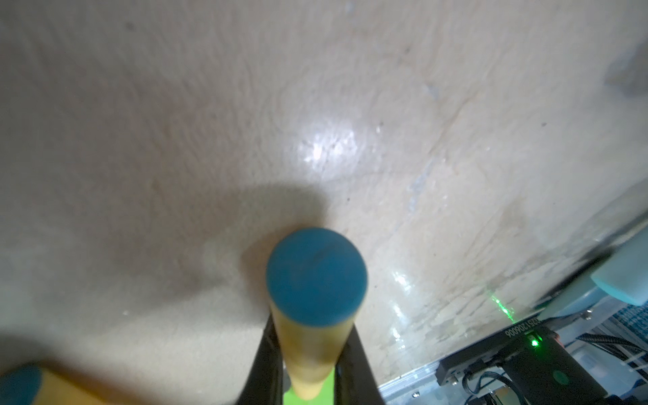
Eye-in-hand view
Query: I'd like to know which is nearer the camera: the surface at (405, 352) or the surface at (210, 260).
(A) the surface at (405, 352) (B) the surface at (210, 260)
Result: (B) the surface at (210, 260)
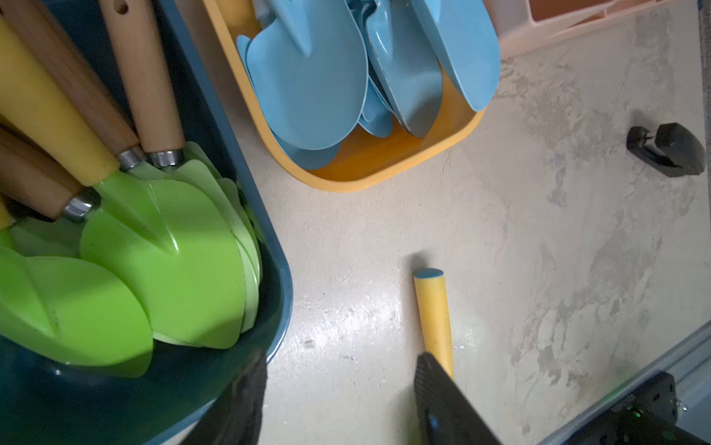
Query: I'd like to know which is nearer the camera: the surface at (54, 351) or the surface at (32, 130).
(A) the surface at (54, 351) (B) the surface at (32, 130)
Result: (B) the surface at (32, 130)
